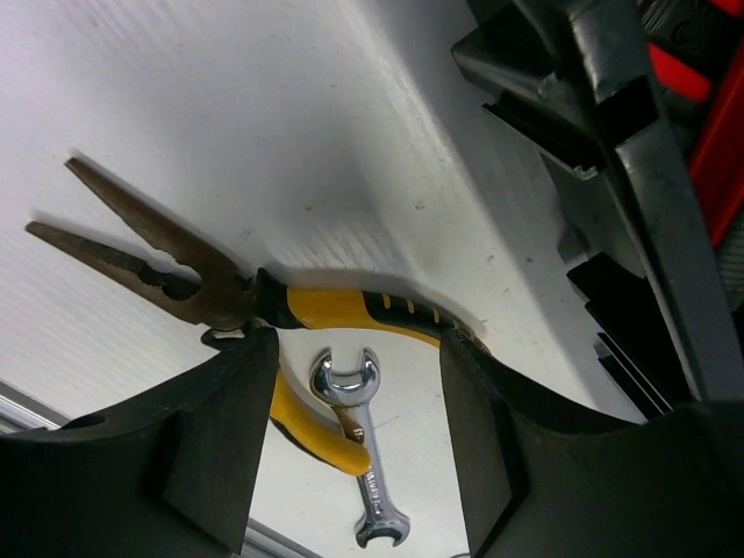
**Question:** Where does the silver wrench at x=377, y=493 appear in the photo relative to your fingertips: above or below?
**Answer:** Below.

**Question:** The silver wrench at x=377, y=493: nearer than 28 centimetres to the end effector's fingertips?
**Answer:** Yes.

